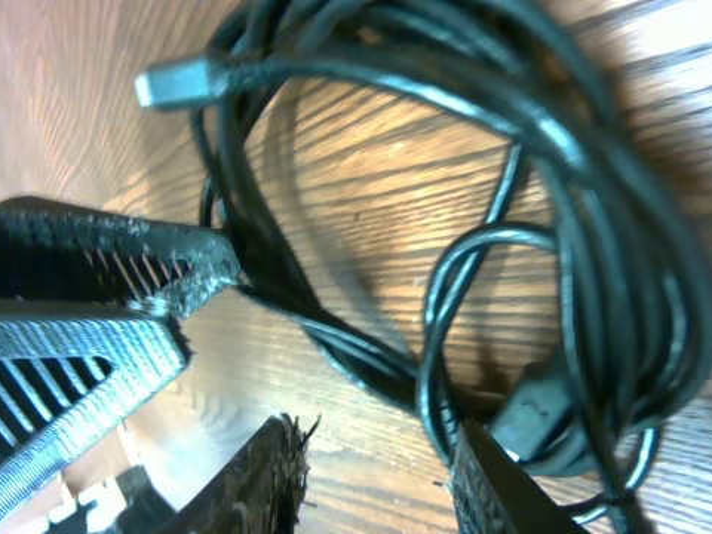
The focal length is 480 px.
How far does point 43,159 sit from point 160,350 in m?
0.510

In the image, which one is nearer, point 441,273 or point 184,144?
point 441,273

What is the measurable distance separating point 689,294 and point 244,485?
8.2 cm

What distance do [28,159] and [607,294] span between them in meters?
0.666

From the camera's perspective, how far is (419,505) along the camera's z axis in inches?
7.70

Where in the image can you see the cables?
[643,254]

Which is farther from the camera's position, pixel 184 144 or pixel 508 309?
pixel 184 144

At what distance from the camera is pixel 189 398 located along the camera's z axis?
1.363ft

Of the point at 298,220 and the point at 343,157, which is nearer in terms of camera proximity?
the point at 343,157

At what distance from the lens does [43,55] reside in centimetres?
37.2

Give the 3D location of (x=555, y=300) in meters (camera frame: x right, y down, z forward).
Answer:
(0.048, 0.008, 0.114)

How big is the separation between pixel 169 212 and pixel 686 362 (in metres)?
0.269

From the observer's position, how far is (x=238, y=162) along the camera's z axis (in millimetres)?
159

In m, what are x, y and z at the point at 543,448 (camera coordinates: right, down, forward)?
(0.046, 0.044, 0.114)

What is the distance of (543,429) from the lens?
11.1 centimetres

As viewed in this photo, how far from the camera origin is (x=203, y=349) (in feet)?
1.101

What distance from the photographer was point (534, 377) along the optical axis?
11.3cm

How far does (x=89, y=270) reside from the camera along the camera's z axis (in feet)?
0.515
